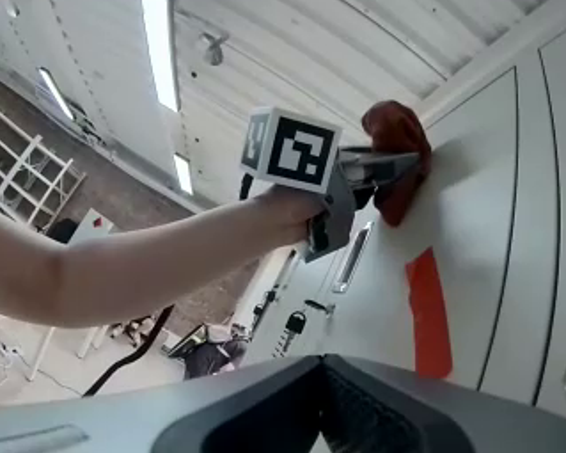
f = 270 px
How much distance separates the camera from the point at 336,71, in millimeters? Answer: approx. 1510 millimeters
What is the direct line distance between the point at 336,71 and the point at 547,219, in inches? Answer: approx. 67.0 inches
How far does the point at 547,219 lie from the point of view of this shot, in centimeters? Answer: approx. 11.3 centimeters
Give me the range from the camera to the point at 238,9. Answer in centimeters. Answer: approx. 142.4 centimeters
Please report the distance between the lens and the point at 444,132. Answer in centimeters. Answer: approx. 28.9 centimeters
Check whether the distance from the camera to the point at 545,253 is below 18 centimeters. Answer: yes
